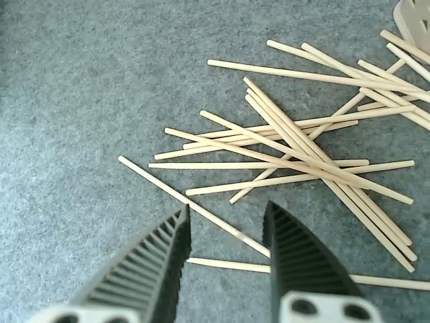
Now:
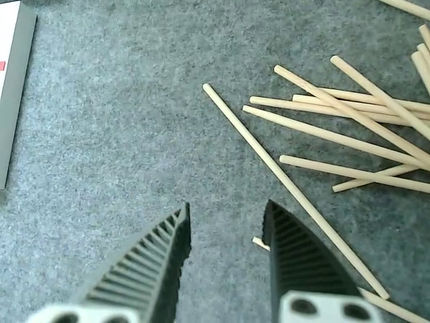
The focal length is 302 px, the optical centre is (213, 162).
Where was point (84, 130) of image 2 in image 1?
[34, 223]
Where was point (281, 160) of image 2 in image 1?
[188, 193]
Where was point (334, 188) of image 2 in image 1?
[230, 200]
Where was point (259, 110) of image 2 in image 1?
[163, 163]
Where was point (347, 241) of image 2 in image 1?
[251, 236]
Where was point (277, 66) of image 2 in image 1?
[166, 129]
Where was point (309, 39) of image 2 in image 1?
[183, 103]
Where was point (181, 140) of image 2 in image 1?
[114, 204]
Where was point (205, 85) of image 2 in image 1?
[119, 157]
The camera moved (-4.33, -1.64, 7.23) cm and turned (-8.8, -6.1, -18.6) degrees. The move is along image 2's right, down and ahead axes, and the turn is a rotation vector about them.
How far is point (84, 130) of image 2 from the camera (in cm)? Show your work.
In image 1: (34, 223)
Lens distortion: small
Without the rotation = (34, 223) rotated by (8.8, 6.1, 18.6) degrees = (73, 123)
Shift in x = 73 − 84 = -11 px
Pixels from centre = 73 − 213 = -140 px
Depth = (focal length × move right − pixels from centre × move ahead) ÷ shift = (302 × (-4.33) − (-140) × 7.23) ÷ (-11) = (-1307.66 − (-1012.2)) ÷ (-11) = -295.46 ÷ (-11) = 26.9 cm
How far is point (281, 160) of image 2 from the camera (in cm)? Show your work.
In image 1: (188, 193)
Lens distortion: small
Without the rotation = (188, 193) rotated by (8.8, 6.1, 18.6) degrees = (219, 143)
Shift in x = 219 − 281 = -62 px
Pixels from centre = 219 − 213 = 6 px
Depth = (focal length × move right − pixels from centre × move ahead) ÷ shift = (302 × (-4.33) − 6 × 7.23) ÷ (-62) = (-1307.66 − 43.38) ÷ (-62) = -1351.04 ÷ (-62) = 21.8 cm
